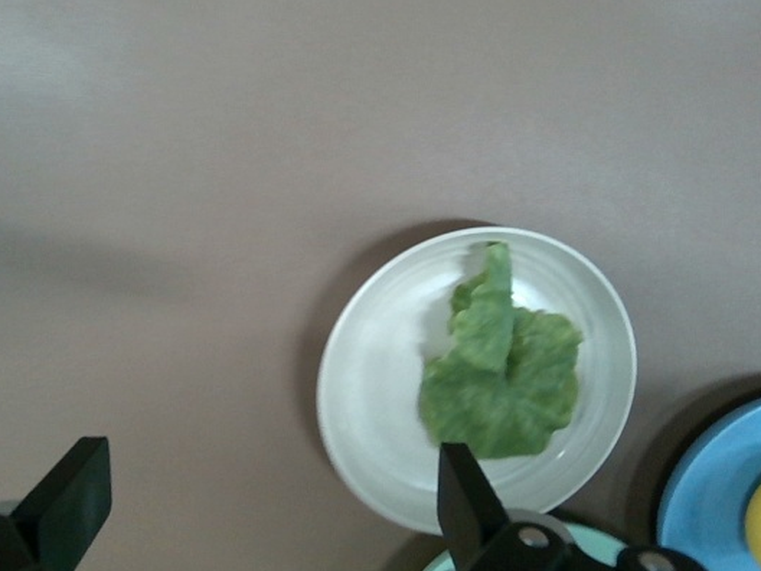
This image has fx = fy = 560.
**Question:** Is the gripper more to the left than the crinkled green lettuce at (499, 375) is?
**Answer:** yes

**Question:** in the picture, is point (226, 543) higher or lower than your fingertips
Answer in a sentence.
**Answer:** Point (226, 543) is lower in the picture.

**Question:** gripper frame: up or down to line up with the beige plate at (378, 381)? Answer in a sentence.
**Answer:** For pointing at the beige plate at (378, 381), the required vertical shift in the gripper frame is down.

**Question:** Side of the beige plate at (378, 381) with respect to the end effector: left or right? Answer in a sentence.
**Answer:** Compared with the jaws, the beige plate at (378, 381) is off to the right.

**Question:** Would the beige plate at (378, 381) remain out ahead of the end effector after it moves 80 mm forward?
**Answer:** yes

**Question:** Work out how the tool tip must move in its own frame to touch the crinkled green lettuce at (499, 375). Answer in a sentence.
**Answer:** The hand-frame displacement from the fingertips to the crinkled green lettuce at (499, 375) is 127 mm right, 27 mm down and 180 mm forward.

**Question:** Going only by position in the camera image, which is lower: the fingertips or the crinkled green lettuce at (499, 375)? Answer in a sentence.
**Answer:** In the camera image, the fingertips appear lower than the crinkled green lettuce at (499, 375).

